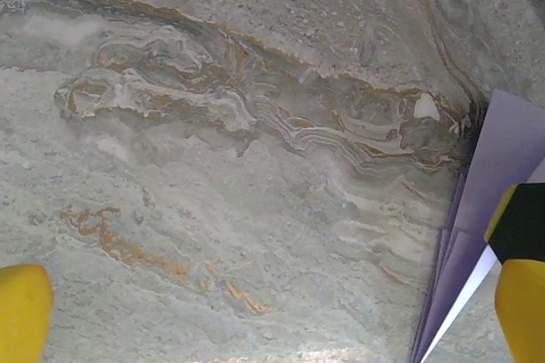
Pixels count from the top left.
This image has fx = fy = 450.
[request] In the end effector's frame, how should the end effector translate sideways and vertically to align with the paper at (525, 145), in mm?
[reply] right 180, then down 79
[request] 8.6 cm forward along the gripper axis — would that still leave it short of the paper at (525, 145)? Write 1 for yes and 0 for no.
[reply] 1
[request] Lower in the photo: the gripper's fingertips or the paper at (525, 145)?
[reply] the gripper's fingertips
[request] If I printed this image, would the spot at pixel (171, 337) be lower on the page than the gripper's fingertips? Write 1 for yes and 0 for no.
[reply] 1
